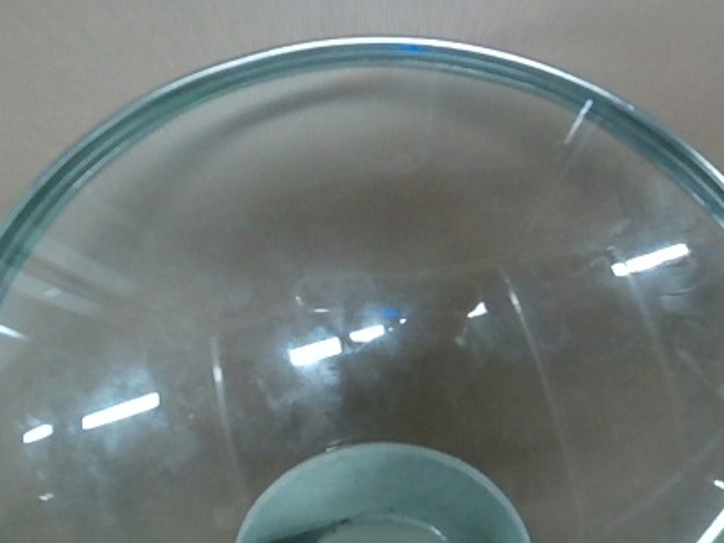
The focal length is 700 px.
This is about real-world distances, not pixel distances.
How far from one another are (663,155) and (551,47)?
0.051 metres

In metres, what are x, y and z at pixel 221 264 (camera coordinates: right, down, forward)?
(-0.046, -0.002, 0.238)

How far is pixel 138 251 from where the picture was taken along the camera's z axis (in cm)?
23.4

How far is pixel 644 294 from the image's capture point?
0.233 m

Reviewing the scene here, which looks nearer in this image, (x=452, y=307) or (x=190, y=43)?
(x=190, y=43)

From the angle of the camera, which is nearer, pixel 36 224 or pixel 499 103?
pixel 36 224

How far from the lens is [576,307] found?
23.8 centimetres

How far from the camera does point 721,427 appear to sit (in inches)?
9.36

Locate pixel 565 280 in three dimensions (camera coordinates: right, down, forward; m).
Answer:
(0.070, 0.003, 0.236)

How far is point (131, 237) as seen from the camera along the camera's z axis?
23.2 cm

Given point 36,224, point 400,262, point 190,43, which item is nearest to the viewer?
point 36,224

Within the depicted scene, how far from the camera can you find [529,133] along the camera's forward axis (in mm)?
223

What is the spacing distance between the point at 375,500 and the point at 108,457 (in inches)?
5.15

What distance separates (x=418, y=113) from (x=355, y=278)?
0.192 ft

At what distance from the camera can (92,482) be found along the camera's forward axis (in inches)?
9.81

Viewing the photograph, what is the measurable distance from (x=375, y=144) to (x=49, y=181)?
3.73 inches

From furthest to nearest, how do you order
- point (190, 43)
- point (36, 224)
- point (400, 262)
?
point (400, 262)
point (190, 43)
point (36, 224)

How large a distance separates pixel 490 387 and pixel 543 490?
0.147ft

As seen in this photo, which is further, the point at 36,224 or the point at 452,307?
the point at 452,307

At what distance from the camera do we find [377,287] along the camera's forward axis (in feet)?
0.790

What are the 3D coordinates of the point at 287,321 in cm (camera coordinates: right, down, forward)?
(-2.5, 1.8, 24.4)

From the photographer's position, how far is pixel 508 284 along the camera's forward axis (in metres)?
0.238
